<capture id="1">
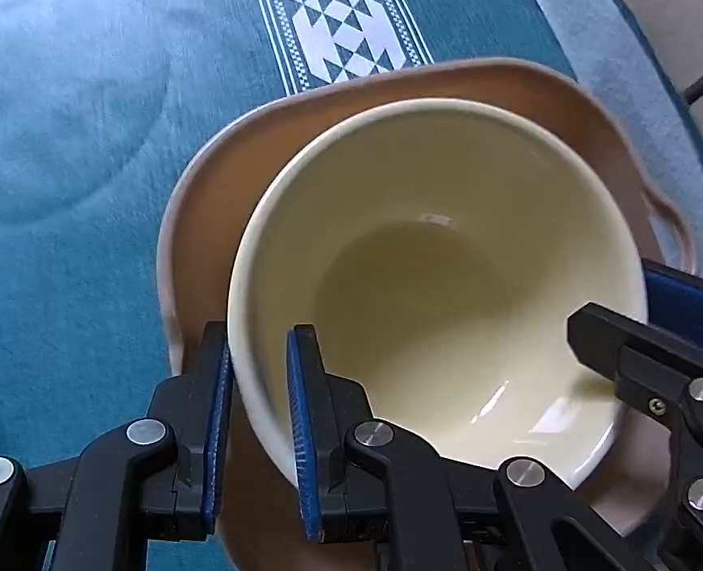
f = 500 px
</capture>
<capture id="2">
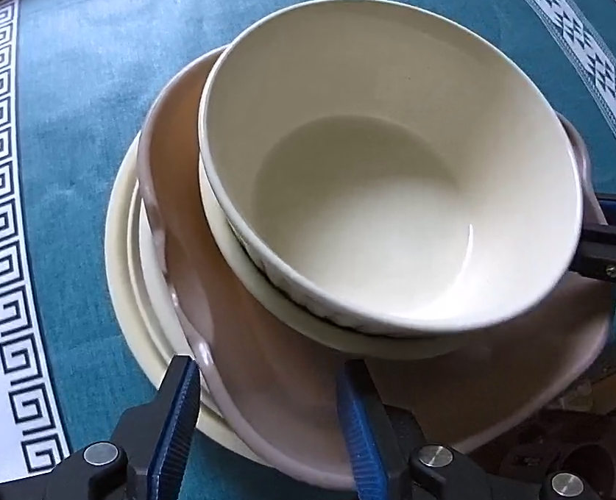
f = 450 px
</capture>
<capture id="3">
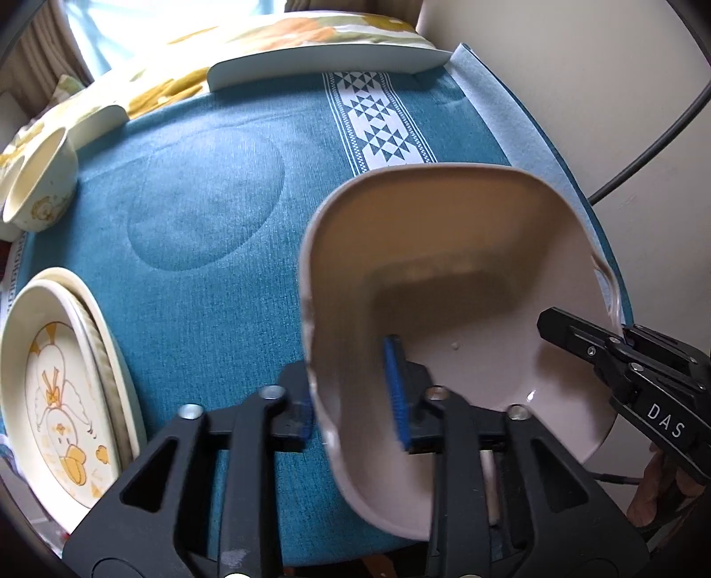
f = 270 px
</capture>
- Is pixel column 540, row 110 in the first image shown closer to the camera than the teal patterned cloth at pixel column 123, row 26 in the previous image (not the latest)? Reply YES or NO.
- YES
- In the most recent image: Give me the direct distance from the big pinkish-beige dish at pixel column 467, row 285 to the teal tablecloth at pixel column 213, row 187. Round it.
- 18cm
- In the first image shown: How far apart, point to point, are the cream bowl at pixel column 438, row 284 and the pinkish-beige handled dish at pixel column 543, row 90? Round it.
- 7cm
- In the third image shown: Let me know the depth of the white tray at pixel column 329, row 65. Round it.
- 22cm
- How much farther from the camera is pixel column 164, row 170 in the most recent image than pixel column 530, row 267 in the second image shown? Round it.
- 5cm
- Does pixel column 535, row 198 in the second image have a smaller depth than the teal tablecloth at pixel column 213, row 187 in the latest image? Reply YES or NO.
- YES
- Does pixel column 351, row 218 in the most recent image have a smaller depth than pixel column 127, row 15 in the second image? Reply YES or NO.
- YES
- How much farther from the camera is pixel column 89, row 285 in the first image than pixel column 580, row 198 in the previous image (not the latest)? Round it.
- 5cm
